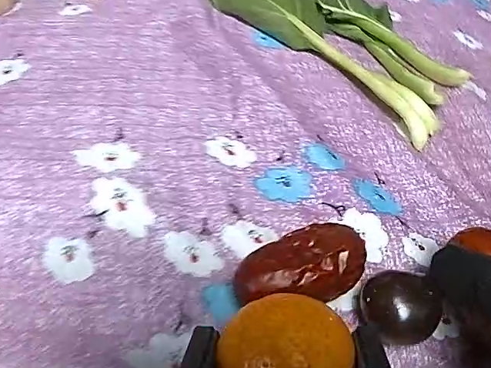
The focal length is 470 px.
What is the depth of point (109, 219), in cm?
16.6
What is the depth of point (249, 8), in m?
0.267
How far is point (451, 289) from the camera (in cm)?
15.0
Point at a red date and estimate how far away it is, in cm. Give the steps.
Position in the image: (318, 262)
Edges: (239, 264), (365, 261)
Span in pixels = √((365 − 239)² + (264 − 261)²) = 126 px
Real span ≈ 4.0 cm
Depth = focal length × real span / span in pixels = 470 × 4.0 / 126 = 14.9 cm
